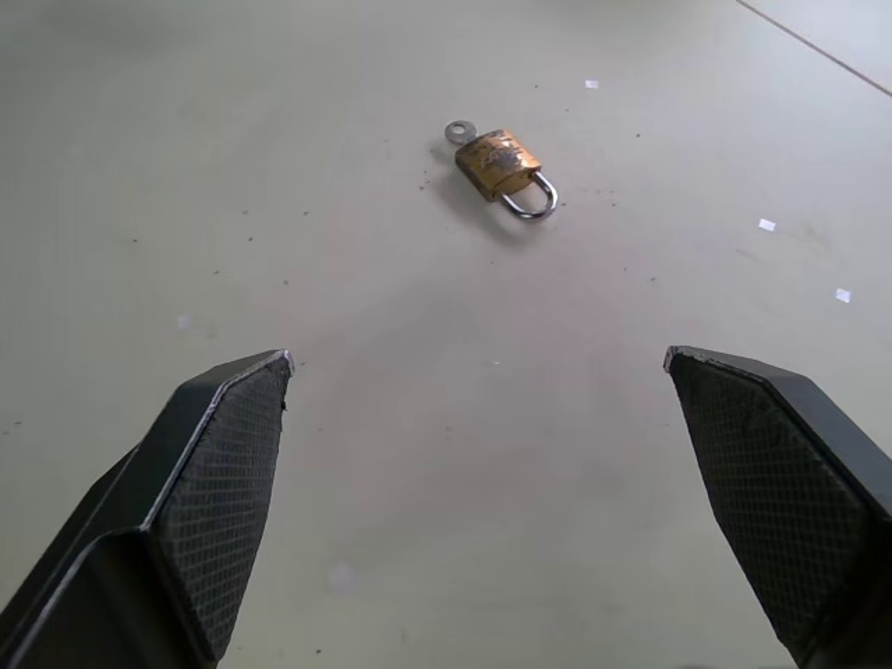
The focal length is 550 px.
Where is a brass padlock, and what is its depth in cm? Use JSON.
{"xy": [496, 163], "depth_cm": 20.2}
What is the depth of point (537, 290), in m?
0.19
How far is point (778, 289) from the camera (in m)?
0.19
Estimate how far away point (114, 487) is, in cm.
6.1
